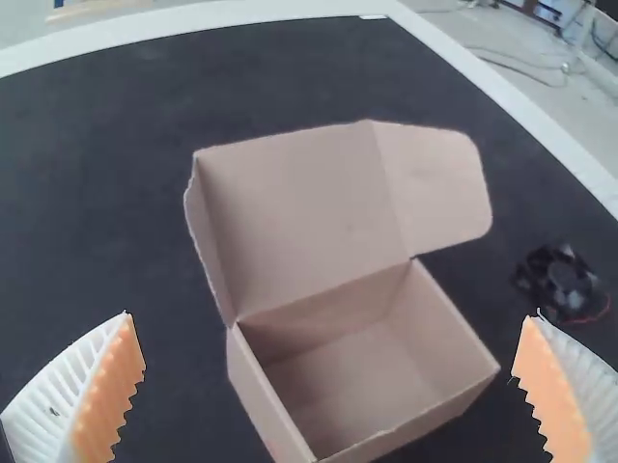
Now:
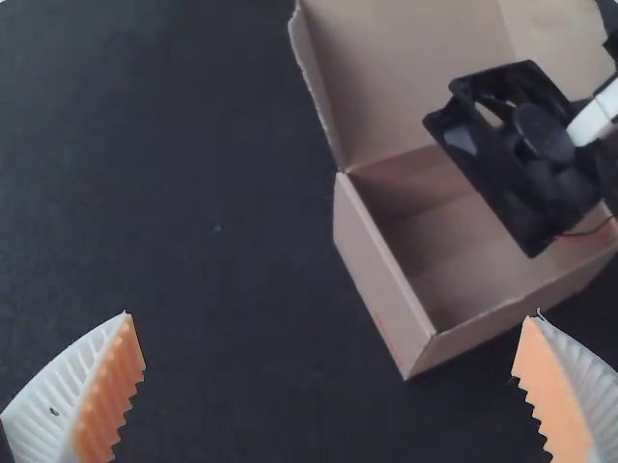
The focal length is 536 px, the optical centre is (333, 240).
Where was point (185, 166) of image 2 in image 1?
[97, 303]
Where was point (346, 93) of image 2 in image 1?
[235, 249]
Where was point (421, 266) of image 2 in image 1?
[307, 400]
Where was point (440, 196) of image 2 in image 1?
[324, 337]
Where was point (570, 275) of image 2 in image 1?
[442, 404]
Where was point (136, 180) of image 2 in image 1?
[54, 313]
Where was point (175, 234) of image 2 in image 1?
hidden
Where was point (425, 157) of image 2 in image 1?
[307, 305]
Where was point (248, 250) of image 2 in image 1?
[153, 384]
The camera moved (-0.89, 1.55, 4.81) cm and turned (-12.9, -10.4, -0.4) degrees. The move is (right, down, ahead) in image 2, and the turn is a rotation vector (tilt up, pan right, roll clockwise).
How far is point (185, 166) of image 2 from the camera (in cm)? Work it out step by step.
Same point in image 1: (97, 303)
Lens distortion: too large to triangulate
Depth ≈ 45.4 cm
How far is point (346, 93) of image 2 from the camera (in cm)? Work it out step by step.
Same point in image 1: (235, 249)
Lens distortion: too large to triangulate
Depth ≈ 34.2 cm
